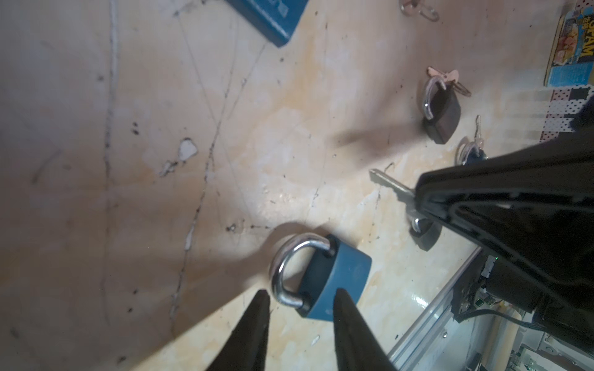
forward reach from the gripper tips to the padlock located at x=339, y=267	2.2 cm
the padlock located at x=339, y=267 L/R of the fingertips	Right
